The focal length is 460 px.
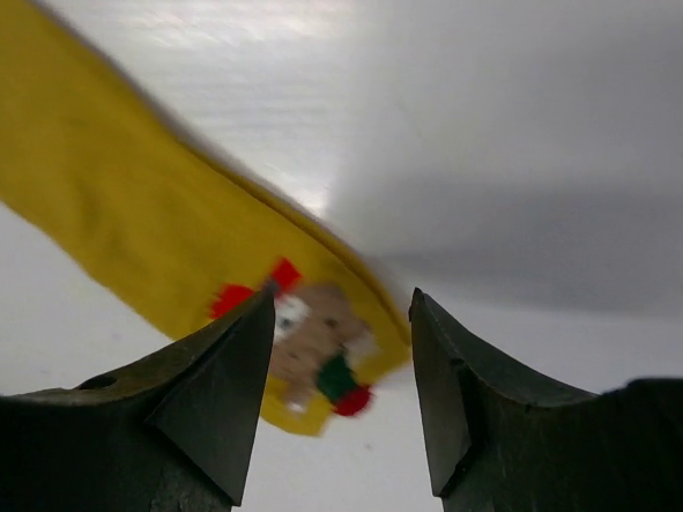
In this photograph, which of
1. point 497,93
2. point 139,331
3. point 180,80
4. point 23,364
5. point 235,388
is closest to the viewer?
point 235,388

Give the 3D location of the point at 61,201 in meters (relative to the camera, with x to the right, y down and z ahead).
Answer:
(-0.119, -0.023, 0.195)

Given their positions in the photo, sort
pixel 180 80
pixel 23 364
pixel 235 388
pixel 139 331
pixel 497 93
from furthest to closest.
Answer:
pixel 23 364
pixel 139 331
pixel 180 80
pixel 497 93
pixel 235 388

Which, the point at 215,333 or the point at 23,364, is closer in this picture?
the point at 215,333

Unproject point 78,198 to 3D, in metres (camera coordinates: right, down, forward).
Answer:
(-0.110, -0.024, 0.192)

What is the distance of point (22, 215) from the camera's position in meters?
0.203

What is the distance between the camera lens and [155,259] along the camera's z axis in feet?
0.641

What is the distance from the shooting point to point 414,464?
0.216m

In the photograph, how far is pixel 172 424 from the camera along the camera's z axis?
0.237 feet

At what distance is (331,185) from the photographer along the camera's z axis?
0.563ft

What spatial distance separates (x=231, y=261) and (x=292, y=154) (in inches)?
2.00

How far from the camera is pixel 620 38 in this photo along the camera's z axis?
132mm

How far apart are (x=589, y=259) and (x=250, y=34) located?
0.144 meters

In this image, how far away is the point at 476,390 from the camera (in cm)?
7.2

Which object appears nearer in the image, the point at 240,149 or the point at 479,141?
the point at 479,141

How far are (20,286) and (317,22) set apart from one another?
0.194m

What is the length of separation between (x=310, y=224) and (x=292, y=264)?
0.017 m

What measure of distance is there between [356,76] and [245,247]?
78 millimetres

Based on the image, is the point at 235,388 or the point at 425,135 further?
the point at 425,135

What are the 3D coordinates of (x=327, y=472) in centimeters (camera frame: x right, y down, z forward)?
(-0.7, 10.9, 23.1)

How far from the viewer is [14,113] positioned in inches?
7.25

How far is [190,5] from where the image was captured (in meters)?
0.158
